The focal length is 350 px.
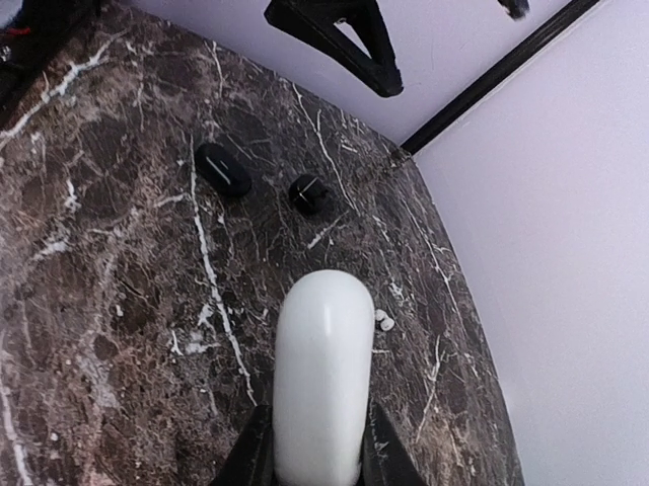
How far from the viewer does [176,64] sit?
1.290 feet

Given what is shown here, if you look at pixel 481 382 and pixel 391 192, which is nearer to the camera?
pixel 481 382

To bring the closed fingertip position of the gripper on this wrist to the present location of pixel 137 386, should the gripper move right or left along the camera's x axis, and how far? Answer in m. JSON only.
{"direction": "left", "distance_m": 0.114}

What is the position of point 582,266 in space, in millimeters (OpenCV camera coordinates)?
(450, 38, 465)

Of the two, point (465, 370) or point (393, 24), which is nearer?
point (465, 370)

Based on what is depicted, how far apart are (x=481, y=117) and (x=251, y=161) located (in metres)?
0.57

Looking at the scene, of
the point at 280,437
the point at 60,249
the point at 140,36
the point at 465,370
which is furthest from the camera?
the point at 465,370

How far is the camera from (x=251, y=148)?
39.8 centimetres

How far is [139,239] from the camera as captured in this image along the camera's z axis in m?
0.25

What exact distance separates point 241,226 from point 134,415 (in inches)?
7.70

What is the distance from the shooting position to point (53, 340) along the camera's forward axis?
0.17m

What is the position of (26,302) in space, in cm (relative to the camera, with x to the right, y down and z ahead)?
(-18.1, 3.7, 16.5)

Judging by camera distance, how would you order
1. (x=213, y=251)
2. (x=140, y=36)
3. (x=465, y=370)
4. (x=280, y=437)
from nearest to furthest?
(x=280, y=437)
(x=213, y=251)
(x=140, y=36)
(x=465, y=370)

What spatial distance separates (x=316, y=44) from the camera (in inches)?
6.17

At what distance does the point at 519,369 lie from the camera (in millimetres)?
509

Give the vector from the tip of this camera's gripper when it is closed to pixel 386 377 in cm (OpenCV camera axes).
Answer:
(7.5, 8.7, 24.6)

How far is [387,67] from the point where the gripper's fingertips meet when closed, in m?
0.15

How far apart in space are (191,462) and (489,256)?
611 millimetres

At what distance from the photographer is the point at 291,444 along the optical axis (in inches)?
2.80

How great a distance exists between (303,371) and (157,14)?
60.6cm

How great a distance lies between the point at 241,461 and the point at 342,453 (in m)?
0.02

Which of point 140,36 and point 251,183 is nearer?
point 251,183

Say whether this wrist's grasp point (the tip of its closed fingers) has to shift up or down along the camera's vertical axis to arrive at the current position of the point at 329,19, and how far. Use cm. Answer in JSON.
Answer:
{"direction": "up", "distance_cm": 16.2}

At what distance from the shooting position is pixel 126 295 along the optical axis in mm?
217

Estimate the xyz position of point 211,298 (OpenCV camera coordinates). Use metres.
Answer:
(-0.081, 0.042, 0.262)

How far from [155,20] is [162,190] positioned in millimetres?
344

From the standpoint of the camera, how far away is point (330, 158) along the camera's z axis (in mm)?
510
